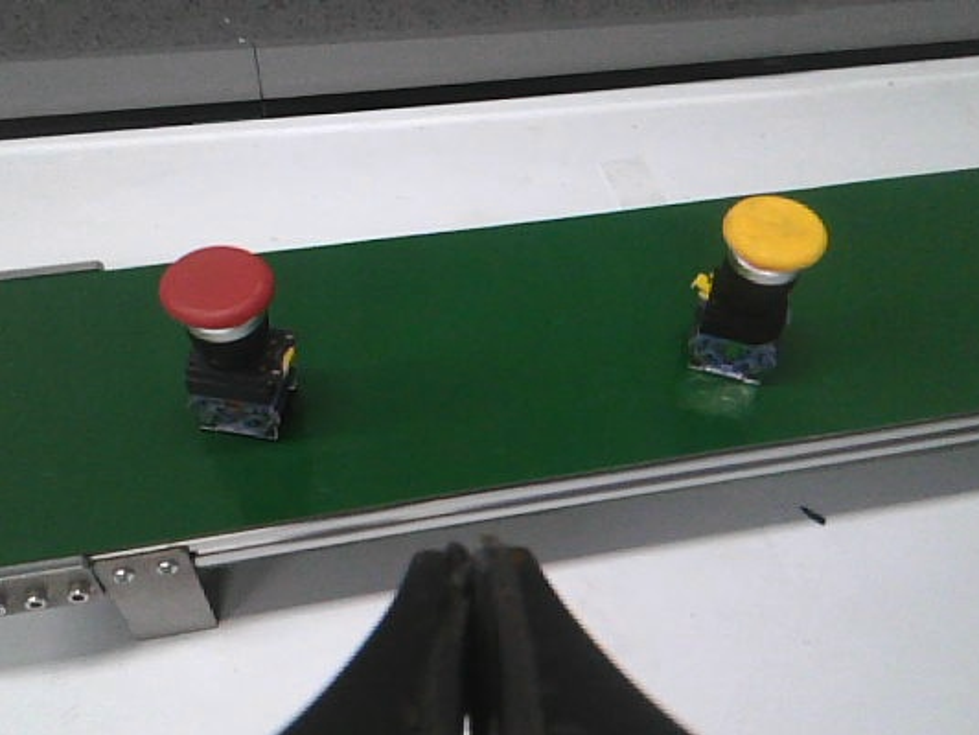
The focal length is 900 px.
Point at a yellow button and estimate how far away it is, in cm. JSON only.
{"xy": [777, 234], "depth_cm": 34.0}
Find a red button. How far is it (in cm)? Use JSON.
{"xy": [218, 286], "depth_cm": 31.4}
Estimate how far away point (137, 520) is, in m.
0.336
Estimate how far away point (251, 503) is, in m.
0.341
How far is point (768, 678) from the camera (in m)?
0.381
